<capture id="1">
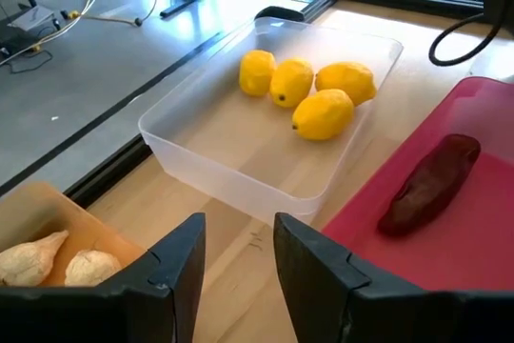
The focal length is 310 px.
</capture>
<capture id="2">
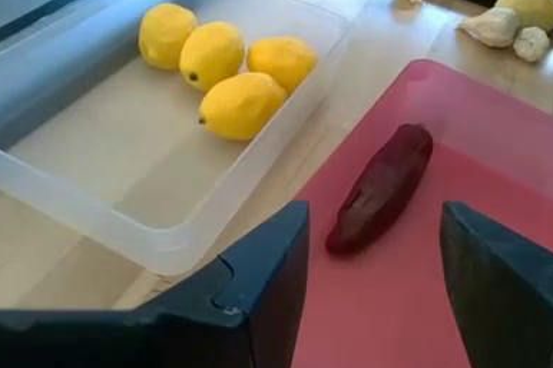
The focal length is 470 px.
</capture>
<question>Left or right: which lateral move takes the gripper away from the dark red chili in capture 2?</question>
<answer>left</answer>
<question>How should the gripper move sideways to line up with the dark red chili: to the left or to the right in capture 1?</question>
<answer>right</answer>
